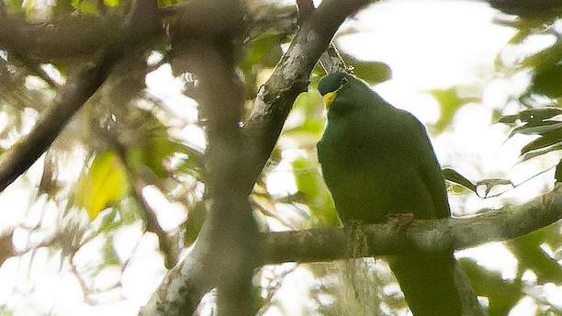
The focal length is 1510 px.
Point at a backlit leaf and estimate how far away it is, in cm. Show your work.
Position in the image: (101, 184)
Edge pixels: (87, 214), (116, 155)
Size in pixels = sqrt((116 - 87)^2 + (214 - 155)^2) = 66 px
Physical size ≈ 7.7 cm
Depth = focal length * physical size / size in pixels = 1510 * 7.7 / 66 = 176.2 cm
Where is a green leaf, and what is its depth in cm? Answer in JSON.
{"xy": [558, 139], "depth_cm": 160.9}
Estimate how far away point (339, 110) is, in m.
2.295
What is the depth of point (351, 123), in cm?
227.1
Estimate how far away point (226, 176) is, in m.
0.924
